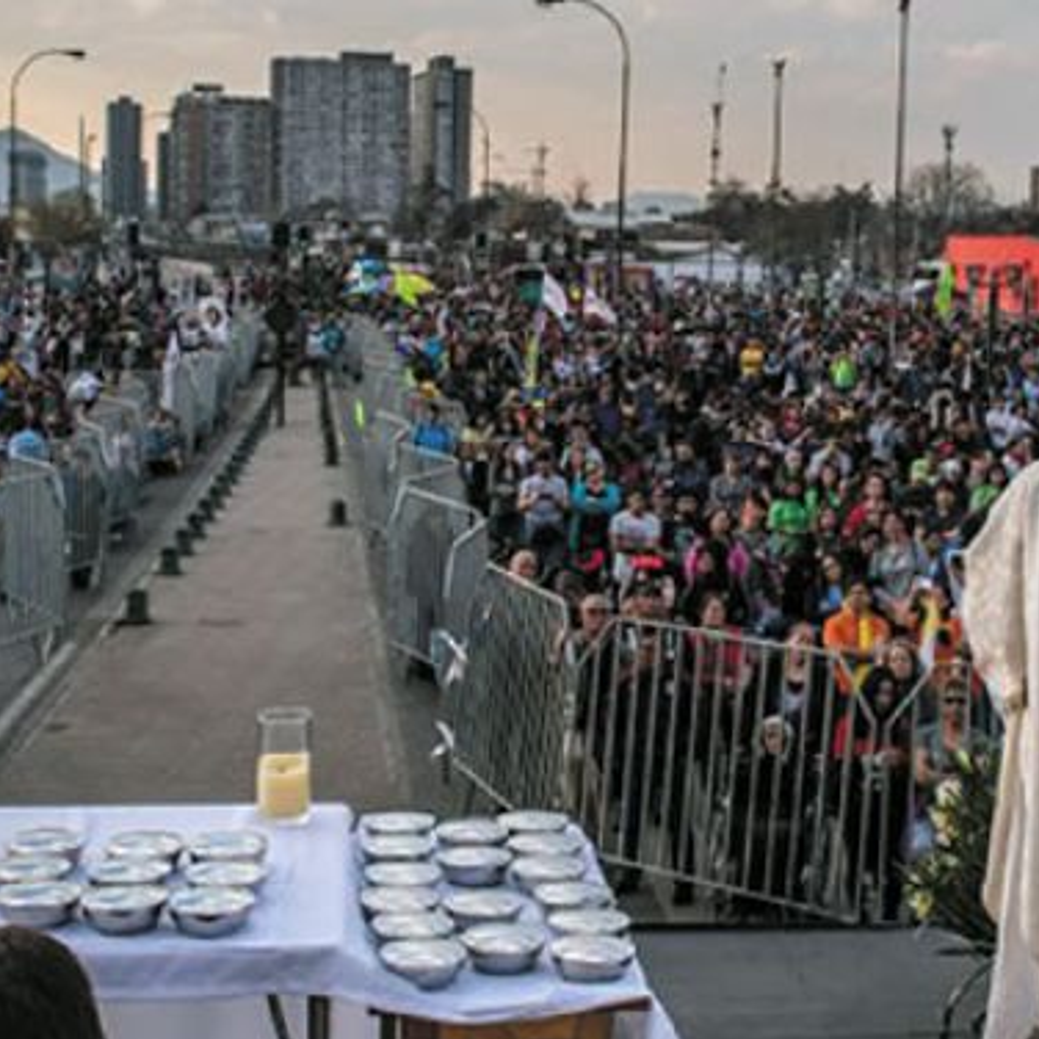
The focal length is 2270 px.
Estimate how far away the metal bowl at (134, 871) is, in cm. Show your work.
Endpoints: (85, 873), (172, 872)
Actual size: about 20.6 cm
Apparent size = sqrt((172 - 85)^2 + (873 - 872)^2) = 87 px
Distance from the camera = focal length * actual size / apparent size = 2270 * 20.6 / 87 = 537.5 cm
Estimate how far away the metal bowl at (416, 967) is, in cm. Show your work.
Endpoints: (377, 956), (467, 956)
Actual size: about 20.0 cm
Apparent size = 467 - 377 = 90 px
Distance from the camera = focal length * actual size / apparent size = 2270 * 20.0 / 90 = 504.4 cm
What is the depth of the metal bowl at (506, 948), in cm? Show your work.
Endpoints: (458, 939), (543, 939)
Actual size: about 19.1 cm
Apparent size = 543 - 458 = 85 px
Distance from the camera = focal length * actual size / apparent size = 2270 * 19.1 / 85 = 510.1 cm
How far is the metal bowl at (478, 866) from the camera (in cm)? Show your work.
Endpoints: (434, 861), (510, 861)
Actual size: about 19.0 cm
Apparent size = 510 - 434 = 76 px
Distance from the camera = focal length * actual size / apparent size = 2270 * 19.0 / 76 = 567.5 cm
